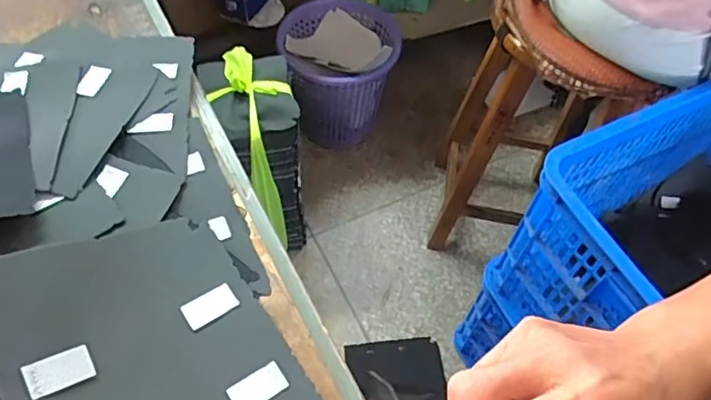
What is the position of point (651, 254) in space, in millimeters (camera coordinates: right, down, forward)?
(490, 90, 935)

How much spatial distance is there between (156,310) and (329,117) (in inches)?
43.24

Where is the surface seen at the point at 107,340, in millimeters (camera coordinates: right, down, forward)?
(-157, 89, 346)

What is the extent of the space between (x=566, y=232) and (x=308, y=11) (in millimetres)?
1017

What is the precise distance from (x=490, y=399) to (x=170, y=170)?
330 mm

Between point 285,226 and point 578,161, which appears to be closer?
point 578,161

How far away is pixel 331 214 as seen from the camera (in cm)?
139.8

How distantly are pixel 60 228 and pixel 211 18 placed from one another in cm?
151.6

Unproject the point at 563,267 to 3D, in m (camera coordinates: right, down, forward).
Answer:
(0.270, 0.088, 0.731)

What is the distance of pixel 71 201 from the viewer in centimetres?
41.6

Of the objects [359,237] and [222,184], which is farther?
[359,237]

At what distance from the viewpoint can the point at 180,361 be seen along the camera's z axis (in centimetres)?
36.2

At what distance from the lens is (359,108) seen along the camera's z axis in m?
1.382

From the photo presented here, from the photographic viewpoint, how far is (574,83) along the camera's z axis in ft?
2.645

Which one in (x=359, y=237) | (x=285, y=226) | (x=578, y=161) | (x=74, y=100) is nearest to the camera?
(x=74, y=100)

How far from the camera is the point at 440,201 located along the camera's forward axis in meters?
1.413

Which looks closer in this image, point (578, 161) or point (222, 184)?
point (222, 184)

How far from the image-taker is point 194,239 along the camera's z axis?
419 millimetres

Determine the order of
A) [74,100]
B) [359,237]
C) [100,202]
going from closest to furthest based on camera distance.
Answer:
[100,202] → [74,100] → [359,237]

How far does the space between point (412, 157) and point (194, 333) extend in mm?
1168

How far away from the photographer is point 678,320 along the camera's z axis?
269mm

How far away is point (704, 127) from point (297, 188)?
0.723m

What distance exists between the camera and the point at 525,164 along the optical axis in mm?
1486
